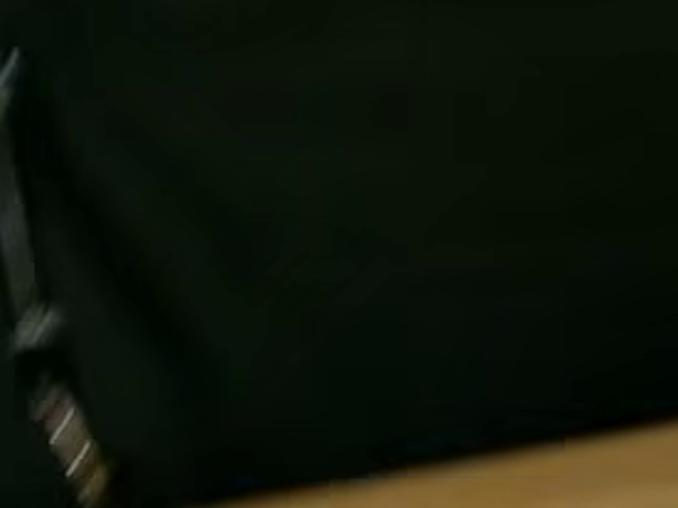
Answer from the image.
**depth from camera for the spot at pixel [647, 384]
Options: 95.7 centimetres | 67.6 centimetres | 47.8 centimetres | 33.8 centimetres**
67.6 centimetres

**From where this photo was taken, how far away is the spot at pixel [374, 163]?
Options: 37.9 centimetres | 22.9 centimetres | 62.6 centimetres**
62.6 centimetres

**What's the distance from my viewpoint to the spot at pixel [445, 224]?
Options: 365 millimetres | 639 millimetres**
639 millimetres

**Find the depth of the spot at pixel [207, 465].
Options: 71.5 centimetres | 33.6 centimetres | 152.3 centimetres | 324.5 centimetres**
71.5 centimetres

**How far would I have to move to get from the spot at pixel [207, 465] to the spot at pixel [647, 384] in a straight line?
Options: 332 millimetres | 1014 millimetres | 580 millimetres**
332 millimetres

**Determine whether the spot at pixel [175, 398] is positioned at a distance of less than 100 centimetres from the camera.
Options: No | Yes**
Yes

